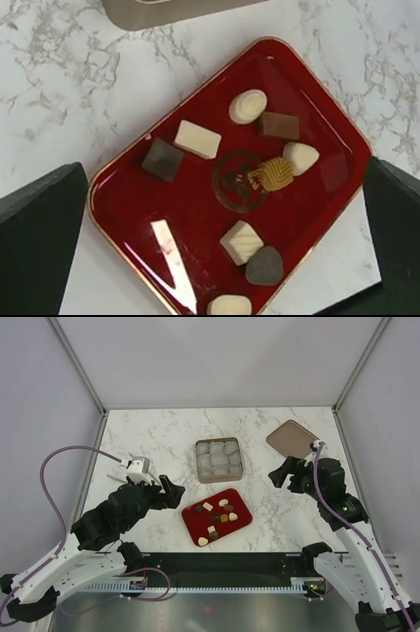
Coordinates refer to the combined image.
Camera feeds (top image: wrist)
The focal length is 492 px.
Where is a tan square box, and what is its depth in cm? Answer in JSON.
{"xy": [184, 6], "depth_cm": 41.2}
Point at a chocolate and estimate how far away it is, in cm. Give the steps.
Location: (197, 138)
Edge pixels: (177, 132), (217, 148)
Size in pixels = √((217 - 177)² + (148 - 132)²) = 43 px
True size ≈ 3.6 cm
Depth = focal length · true size / size in pixels = 492 · 3.6 / 43 = 41.2 cm
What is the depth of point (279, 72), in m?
0.469
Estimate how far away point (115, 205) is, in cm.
37.8
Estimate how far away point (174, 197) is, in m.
0.399
